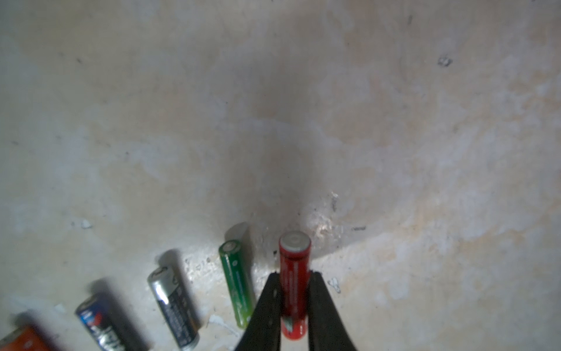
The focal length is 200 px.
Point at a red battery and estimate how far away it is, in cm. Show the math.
Pixel: (294, 291)
Edges: (281, 285), (307, 285)
Span in pixels = 307 - 281 = 26 px
Physical span ≈ 1.1 cm
Distance = focal length * physical span / span in pixels = 200 * 1.1 / 26 = 8.5 cm
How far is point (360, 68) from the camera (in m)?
0.087
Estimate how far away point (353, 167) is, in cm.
9.7
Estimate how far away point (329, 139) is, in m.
0.092
